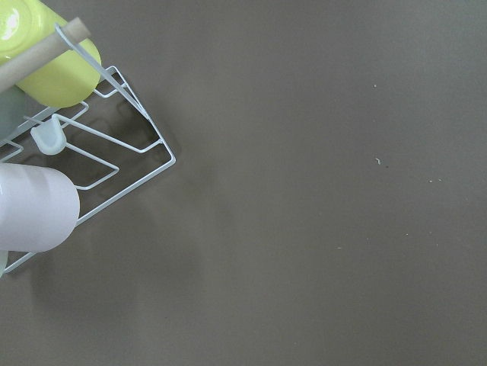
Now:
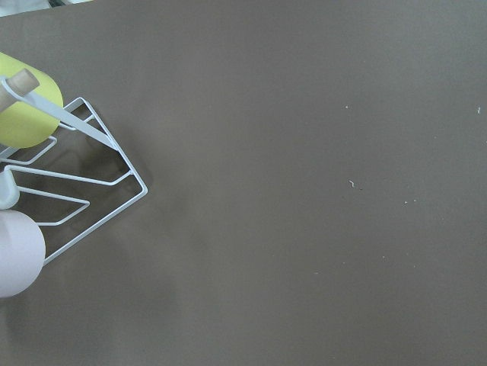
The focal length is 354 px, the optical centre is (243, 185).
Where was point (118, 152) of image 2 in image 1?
[148, 120]
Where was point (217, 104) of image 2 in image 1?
[246, 78]
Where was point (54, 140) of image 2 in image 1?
[86, 107]
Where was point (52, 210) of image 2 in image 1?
[81, 175]
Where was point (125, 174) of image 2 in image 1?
[155, 142]
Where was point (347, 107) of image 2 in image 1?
[375, 86]
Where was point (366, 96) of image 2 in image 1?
[394, 76]
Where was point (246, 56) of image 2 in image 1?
[277, 32]
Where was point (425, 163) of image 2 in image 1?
[451, 144]
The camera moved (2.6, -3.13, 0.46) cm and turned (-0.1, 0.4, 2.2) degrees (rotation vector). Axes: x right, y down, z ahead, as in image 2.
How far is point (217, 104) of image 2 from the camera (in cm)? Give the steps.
Match in image 1: (246, 78)
Lens distortion: small
With the camera's turn undone = (246, 78) rotated by (0.1, -0.4, -2.2) degrees = (239, 77)
Parallax in y = 77 − 104 = -27 px
Pixels from centre = 77 − 185 = -108 px
Depth = (focal length × move down − pixels from centre × move ahead) / parallax = (354 × (-3.13) − (-108) × 0.46) / (-27) = (-1108.02 − (-49.68)) / (-27) = -1058.34 / (-27) = 39.2 cm
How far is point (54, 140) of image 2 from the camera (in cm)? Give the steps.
Match in image 1: (86, 107)
Lens distortion: small
With the camera's turn undone = (86, 107) rotated by (0.1, -0.4, -2.2) degrees = (80, 112)
Parallax in y = 112 − 140 = -28 px
Pixels from centre = 112 − 185 = -73 px
Depth = (focal length × move down − pixels from centre × move ahead) / parallax = (354 × (-3.13) − (-73) × 0.46) / (-28) = (-1108.02 − (-33.58)) / (-28) = -1074.44 / (-28) = 38.4 cm
